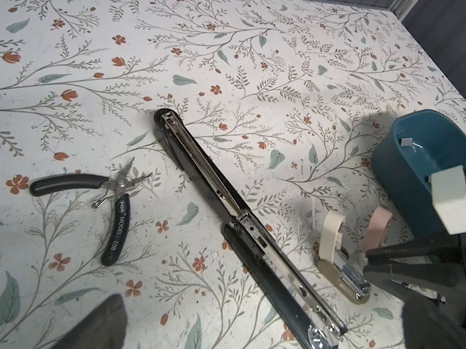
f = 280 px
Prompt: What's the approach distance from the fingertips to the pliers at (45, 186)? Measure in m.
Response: 0.148 meters

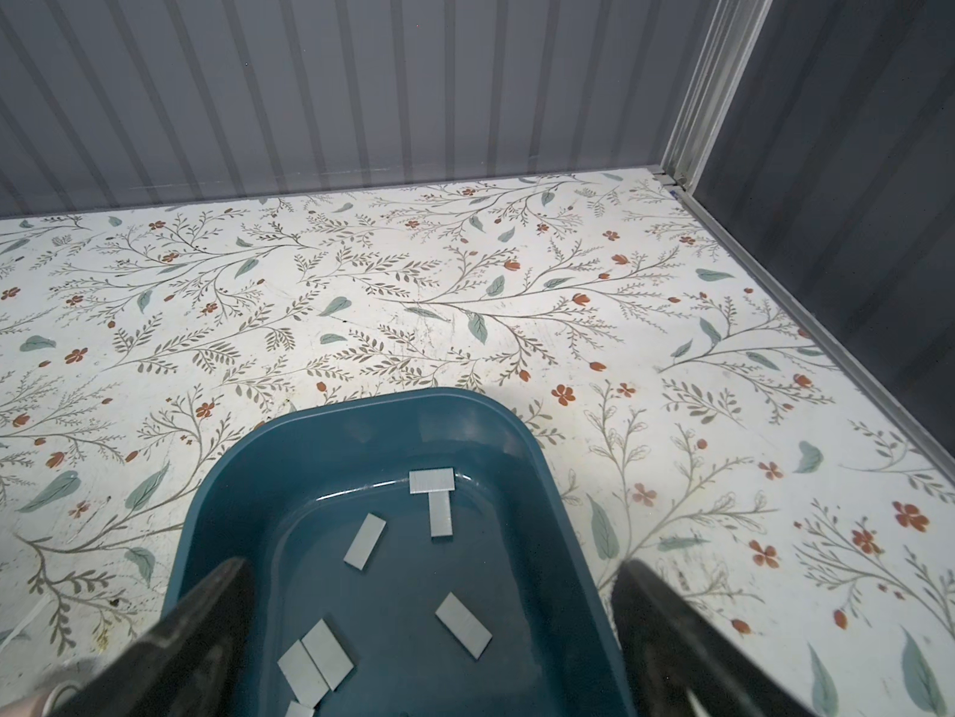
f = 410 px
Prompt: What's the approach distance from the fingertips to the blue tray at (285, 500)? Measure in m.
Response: 0.109 meters

